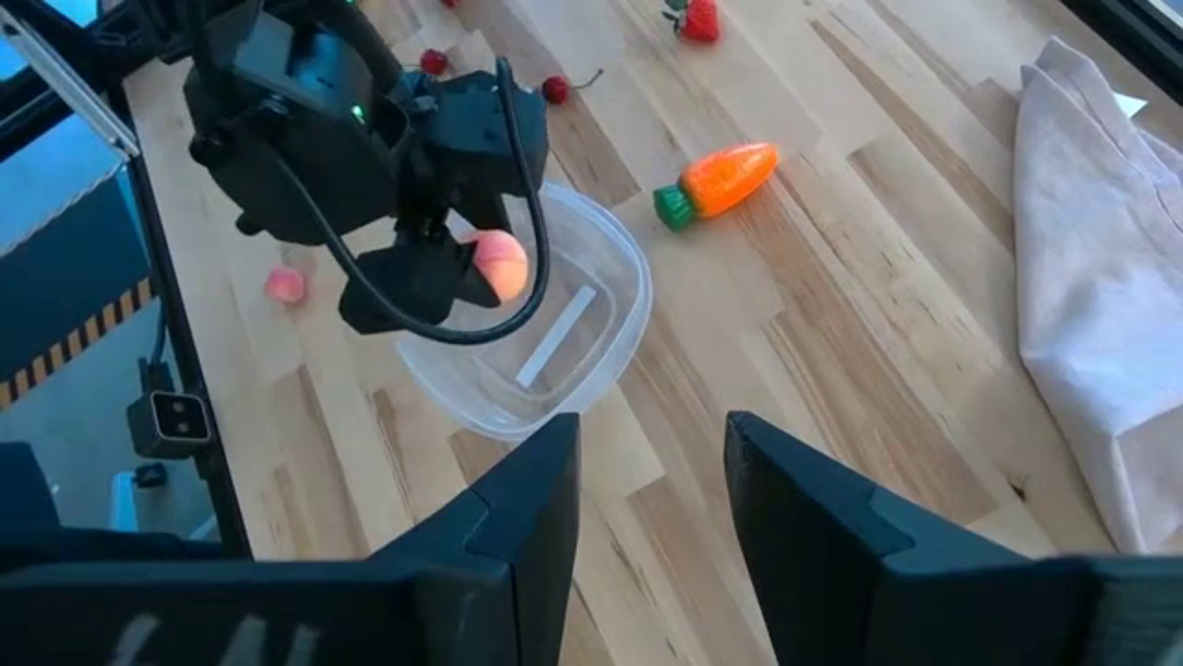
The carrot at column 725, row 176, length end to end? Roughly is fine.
0.09 m
